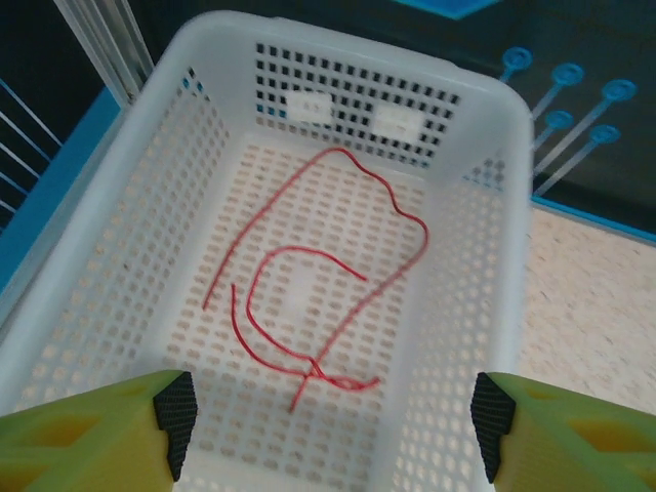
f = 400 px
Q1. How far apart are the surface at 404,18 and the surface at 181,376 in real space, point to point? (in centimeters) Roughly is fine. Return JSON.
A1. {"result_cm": 28}

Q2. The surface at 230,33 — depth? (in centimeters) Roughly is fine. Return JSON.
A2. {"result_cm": 30}

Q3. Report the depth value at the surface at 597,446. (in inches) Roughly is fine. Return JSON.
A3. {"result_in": 3}

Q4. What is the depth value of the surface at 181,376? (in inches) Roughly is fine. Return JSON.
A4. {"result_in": 3}

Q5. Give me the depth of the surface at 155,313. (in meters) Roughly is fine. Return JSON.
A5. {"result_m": 0.30}

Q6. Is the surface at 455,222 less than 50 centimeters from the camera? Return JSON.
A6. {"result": true}

